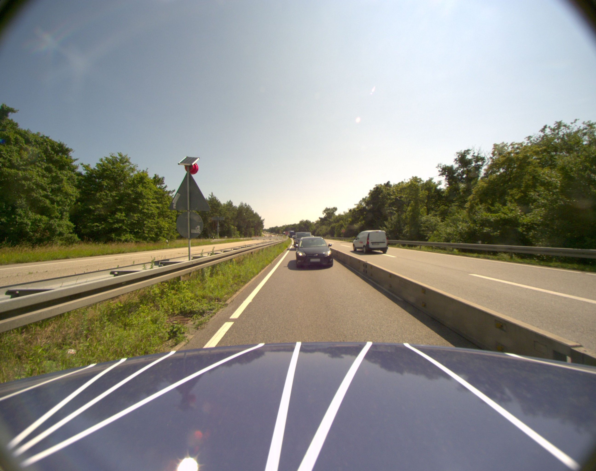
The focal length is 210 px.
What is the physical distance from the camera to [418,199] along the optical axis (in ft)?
89.9

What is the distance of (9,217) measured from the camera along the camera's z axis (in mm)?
15051

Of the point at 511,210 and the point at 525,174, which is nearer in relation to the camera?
the point at 511,210

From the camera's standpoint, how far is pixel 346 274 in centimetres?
859

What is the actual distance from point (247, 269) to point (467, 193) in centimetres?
3343

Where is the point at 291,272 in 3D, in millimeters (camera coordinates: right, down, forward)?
(-365, 1575, 9590)

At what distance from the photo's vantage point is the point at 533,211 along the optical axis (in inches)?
542

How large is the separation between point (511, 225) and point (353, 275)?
41.3 feet

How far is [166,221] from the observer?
98.8 feet

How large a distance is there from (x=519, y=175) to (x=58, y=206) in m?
37.9

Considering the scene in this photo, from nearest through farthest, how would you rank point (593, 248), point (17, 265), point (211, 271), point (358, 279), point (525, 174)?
point (211, 271)
point (358, 279)
point (593, 248)
point (17, 265)
point (525, 174)

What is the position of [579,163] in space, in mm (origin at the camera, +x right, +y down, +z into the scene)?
(13176, -3488, 9831)

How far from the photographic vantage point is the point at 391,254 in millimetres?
14135

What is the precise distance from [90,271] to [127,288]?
7.57m

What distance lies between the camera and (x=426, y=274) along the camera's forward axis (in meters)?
8.37

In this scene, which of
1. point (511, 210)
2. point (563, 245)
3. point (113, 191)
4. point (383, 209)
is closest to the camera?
point (563, 245)

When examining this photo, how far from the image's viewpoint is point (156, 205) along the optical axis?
1077 inches

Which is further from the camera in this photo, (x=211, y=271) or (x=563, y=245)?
(x=563, y=245)

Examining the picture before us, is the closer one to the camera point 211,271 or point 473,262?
point 211,271

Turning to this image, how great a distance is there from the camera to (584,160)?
9.64 meters

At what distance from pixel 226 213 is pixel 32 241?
57.5 meters

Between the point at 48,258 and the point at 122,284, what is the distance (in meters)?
14.4

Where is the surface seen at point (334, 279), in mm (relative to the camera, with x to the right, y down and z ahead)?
(1303, 1551, 7773)
